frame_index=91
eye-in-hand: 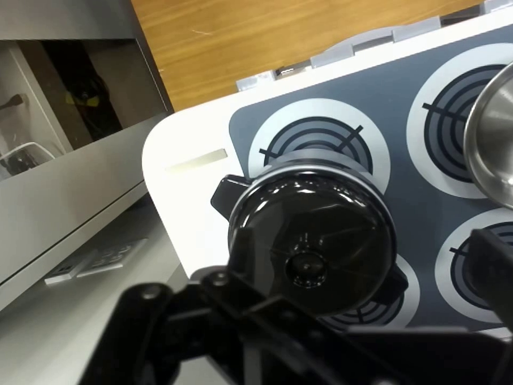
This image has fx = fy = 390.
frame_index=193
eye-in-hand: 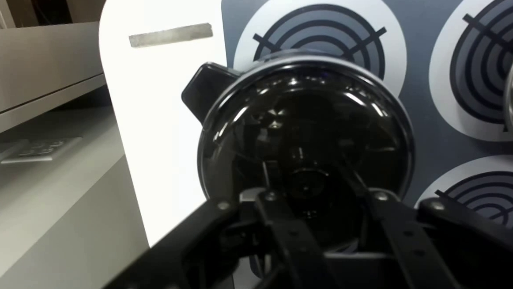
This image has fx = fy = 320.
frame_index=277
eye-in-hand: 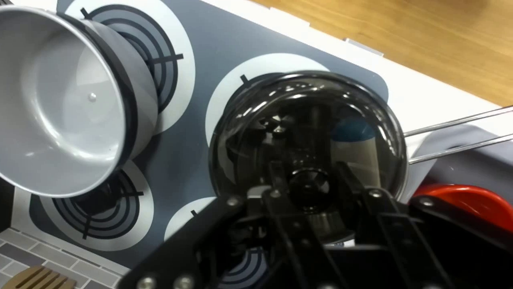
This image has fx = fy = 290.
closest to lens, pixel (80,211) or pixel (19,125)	Pixel (19,125).
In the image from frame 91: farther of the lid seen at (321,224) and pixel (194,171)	Pixel (194,171).
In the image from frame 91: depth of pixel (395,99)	29 centimetres.
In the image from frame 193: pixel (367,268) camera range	9 centimetres.
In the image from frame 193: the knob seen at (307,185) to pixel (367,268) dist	7 centimetres.
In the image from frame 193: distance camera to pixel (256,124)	17 centimetres.
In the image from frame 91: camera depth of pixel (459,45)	26 centimetres.
